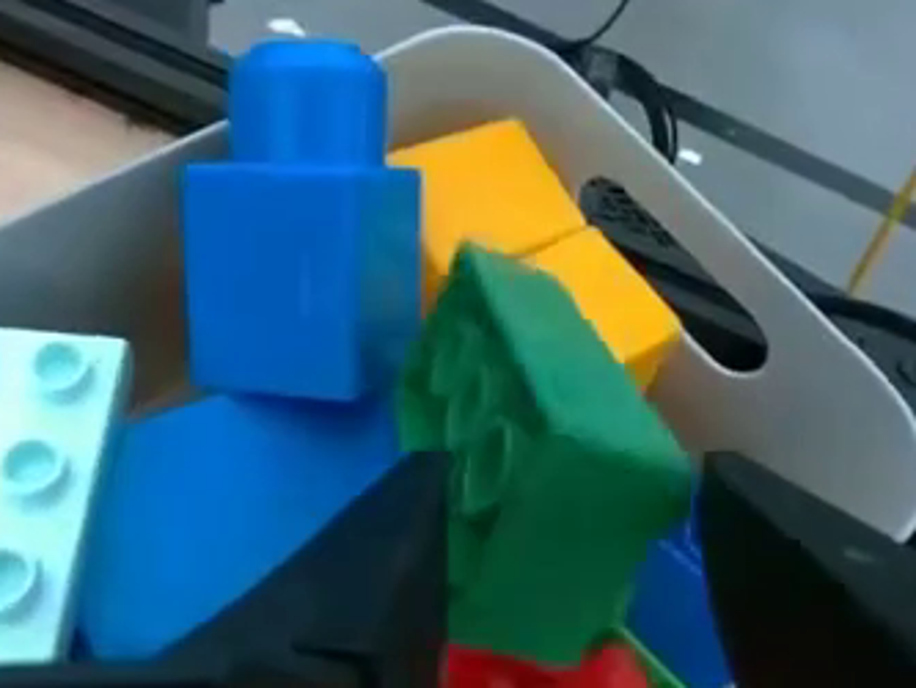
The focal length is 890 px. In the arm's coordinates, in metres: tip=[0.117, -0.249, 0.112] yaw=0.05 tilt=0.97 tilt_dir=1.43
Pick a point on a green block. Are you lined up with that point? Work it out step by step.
Green block: pixel (521, 394)
Where the gripper would land, going straight down: (583, 484)
Error right in the picture ≈ -0.010 m
Error up in the picture ≈ 0.008 m
Picture right, in the arm's axes = (cos(yaw), sin(yaw)) = (cos(0.05), sin(0.05)) = (0.999, 0.050)
Picture up, in the arm's axes = (-sin(yaw), cos(yaw)) = (-0.050, 0.999)
Move = error right · picture right + error up · picture up = -0.010 · (0.999, 0.050) + 0.008 · (-0.050, 0.999) = (-0.010, 0.007) m
Goal = tip + move = (0.117, -0.249) + (-0.010, 0.007) = (0.107, -0.242) m
Distance to move = √((-0.010)² + 0.007²) = 0.012 m
Lined up (within 0.02 m)? 0.012 < 0.02, so yes
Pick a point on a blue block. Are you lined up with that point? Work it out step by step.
Blue block: pixel (301, 216)
Where the gripper would land, going straight down: (583, 484)
Error right in the picture ≈ -0.039 m
Error up in the picture ≈ 0.049 m
Picture right, in the arm's axes = (cos(yaw), sin(yaw)) = (cos(0.05), sin(0.05)) = (0.999, 0.050)
Picture up, in the arm's axes = (-sin(yaw), cos(yaw)) = (-0.050, 0.999)
Move = error right · picture right + error up · picture up = -0.039 · (0.999, 0.050) + 0.049 · (-0.050, 0.999) = (-0.041, 0.047) m
Goal = tip + move = (0.117, -0.249) + (-0.041, 0.047) = (0.076, -0.202) m
Distance to move = √((-0.041)² + 0.047²) = 0.062 m
Lined up (within 0.02 m)? 0.062 ≥ 0.02, so no
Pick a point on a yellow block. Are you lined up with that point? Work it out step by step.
Yellow block: pixel (636, 326)
Where the gripper would land, going straight down: (583, 484)
Error right in the picture ≈ 0.031 m
Error up in the picture ≈ 0.058 m
Picture right, in the arm's axes = (cos(yaw), sin(yaw)) = (cos(0.05), sin(0.05)) = (0.999, 0.050)
Picture up, in the arm's axes = (-sin(yaw), cos(yaw)) = (-0.050, 0.999)
Move = error right · picture right + error up · picture up = 0.031 · (0.999, 0.050) + 0.058 · (-0.050, 0.999) = (0.028, 0.059) m
Goal = tip + move = (0.117, -0.249) + (0.028, 0.059) = (0.145, -0.190) m
Distance to move = √(0.028² + 0.059²) = 0.065 m
Lined up (within 0.02 m)? 0.065 ≥ 0.02, so no
